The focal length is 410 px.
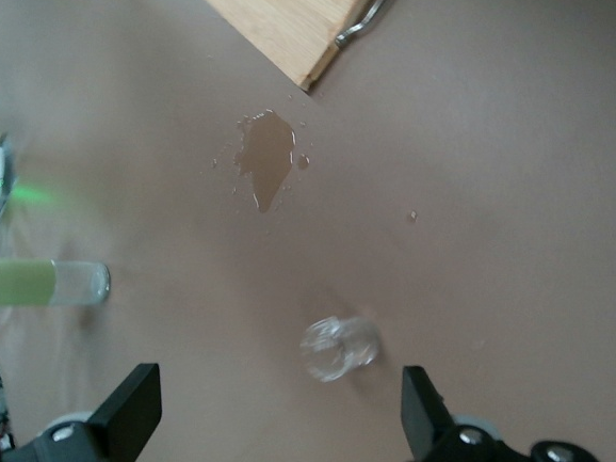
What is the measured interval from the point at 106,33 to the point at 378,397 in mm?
827

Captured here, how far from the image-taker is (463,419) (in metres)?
0.334

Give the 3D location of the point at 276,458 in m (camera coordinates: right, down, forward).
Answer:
(-0.034, 0.245, 0.446)

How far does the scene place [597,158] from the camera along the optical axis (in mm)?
298

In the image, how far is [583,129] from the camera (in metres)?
0.305

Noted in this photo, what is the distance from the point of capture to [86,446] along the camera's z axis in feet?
0.326

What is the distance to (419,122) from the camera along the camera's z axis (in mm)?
386

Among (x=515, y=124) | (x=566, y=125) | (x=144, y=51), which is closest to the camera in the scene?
(x=566, y=125)

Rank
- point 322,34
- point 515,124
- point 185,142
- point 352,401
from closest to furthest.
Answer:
point 515,124 < point 352,401 < point 322,34 < point 185,142

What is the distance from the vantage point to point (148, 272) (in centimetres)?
62.5

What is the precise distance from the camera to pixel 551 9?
12.85 inches

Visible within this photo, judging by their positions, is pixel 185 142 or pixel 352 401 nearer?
pixel 352 401

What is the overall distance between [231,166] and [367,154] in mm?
200

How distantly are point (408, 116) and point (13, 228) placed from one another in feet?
3.270

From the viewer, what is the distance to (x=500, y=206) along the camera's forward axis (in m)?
0.335

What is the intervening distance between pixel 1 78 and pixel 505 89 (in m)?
1.373

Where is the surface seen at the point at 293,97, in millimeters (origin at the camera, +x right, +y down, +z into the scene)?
(-17, -157, 485)

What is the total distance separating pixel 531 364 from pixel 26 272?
645 millimetres

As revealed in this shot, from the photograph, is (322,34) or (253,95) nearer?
(322,34)

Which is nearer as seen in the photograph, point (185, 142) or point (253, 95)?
point (253, 95)

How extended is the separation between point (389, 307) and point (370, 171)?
0.135 metres

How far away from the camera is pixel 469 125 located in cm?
35.7

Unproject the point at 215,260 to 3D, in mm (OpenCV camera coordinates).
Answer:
(-119, 39, 536)
